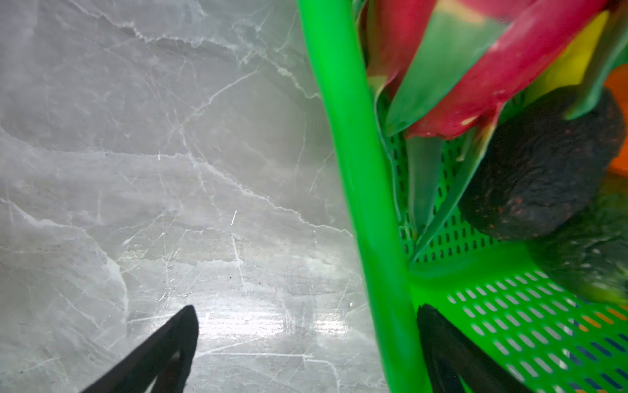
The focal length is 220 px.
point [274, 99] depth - 6 inches
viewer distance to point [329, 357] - 7 inches
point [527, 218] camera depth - 5 inches
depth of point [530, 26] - 3 inches
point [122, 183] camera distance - 7 inches
